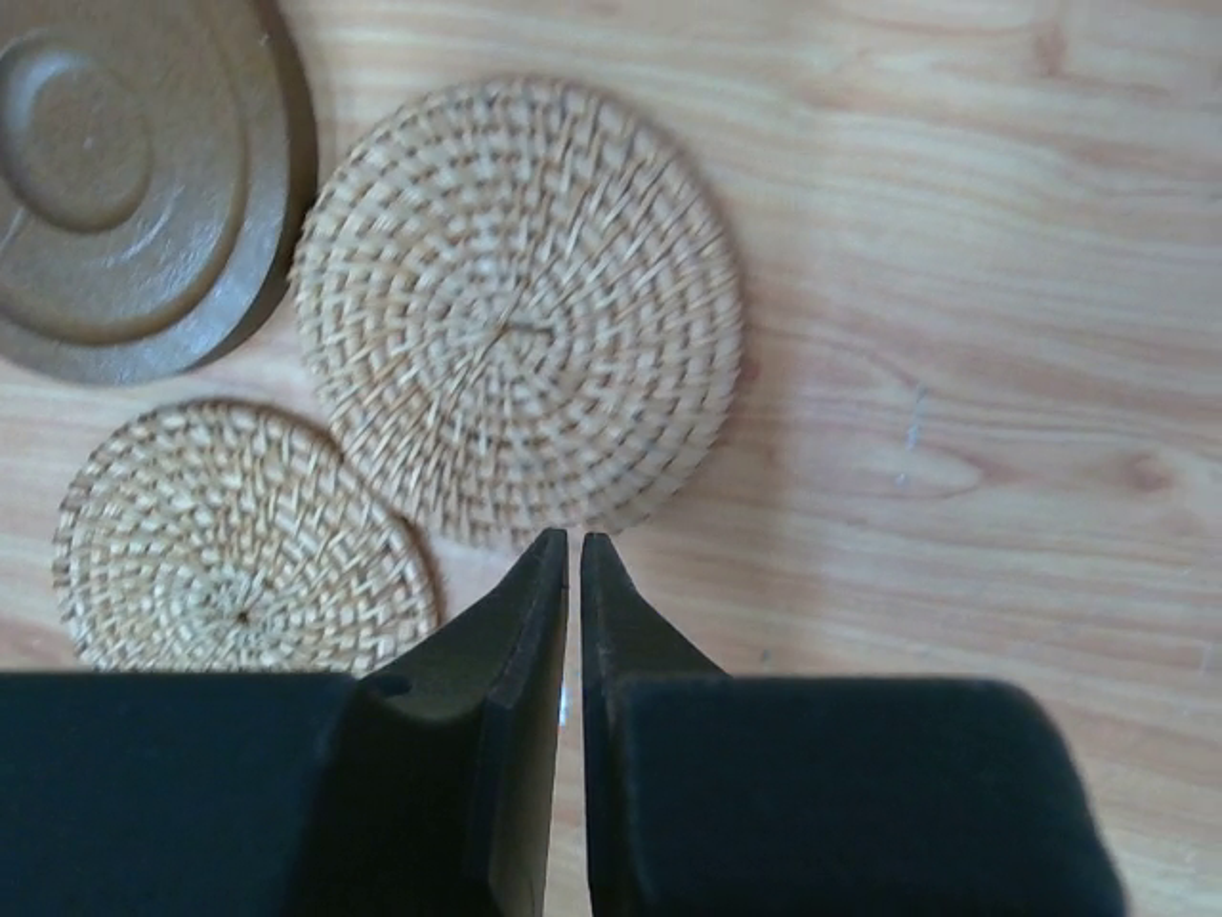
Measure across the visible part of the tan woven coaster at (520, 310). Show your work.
Actual size ~ 9.8 cm
Edge pixels: (304, 340), (738, 280)
Size in the image = sqrt((738 - 304)**2 + (340 - 280)**2) = 438 px
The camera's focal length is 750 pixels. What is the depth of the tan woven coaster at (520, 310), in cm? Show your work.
Distance = focal length * actual size / size in the image = 750 * 9.8 / 438 = 16.8 cm
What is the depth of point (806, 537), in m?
0.163
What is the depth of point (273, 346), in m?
0.175
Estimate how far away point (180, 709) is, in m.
0.033
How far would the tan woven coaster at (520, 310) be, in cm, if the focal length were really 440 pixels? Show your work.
Distance = focal length * actual size / size in the image = 440 * 9.8 / 438 = 9.8 cm
